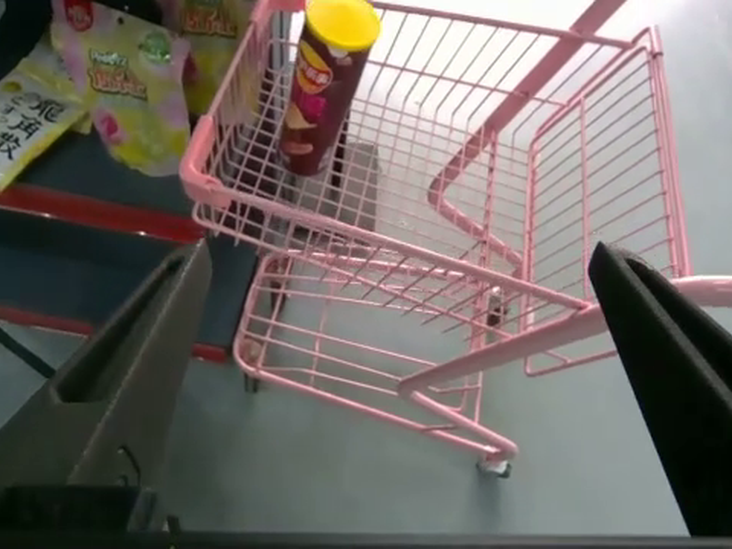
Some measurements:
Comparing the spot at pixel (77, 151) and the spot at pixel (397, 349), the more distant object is the spot at pixel (397, 349).
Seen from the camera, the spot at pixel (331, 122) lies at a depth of 0.527 m.
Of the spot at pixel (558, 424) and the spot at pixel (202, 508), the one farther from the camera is the spot at pixel (558, 424).
